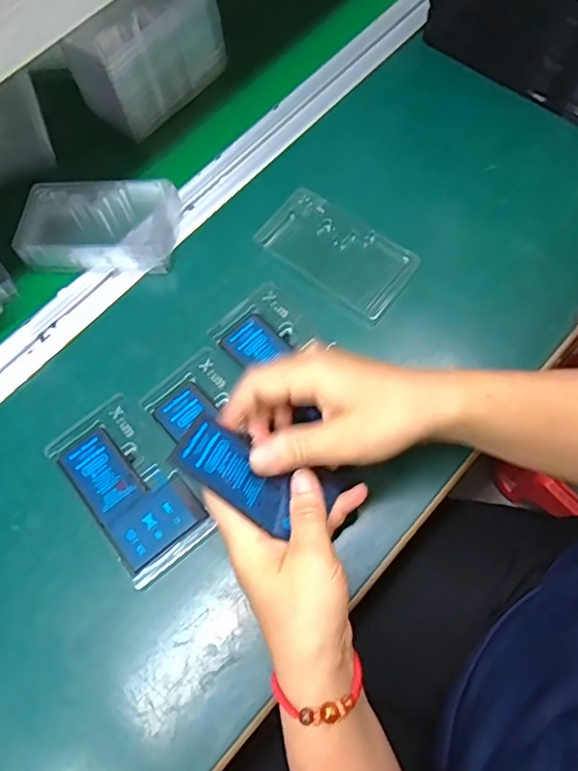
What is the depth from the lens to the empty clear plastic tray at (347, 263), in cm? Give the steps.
Opposite edges: (278, 209), (399, 294)
Physical span parallel to the image plane ≈ 12.5 cm
Span in pixels = √((399 − 278)² + (294 − 209)²) = 148 px
Focal length ≈ 570 px
Distance from the camera = focal length × physical span / span in pixels = 570 × 12.5 / 148 = 48.1 cm
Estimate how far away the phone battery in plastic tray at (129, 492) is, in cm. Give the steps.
Opposite edges: (83, 418), (180, 559)
Physical span parallel to the image plane ≈ 12.5 cm
Span in pixels = √((180 − 83)² + (559 − 418)²) = 171 px
Distance from the camera = focal length × physical span / span in pixels = 570 × 12.5 / 171 = 41.7 cm
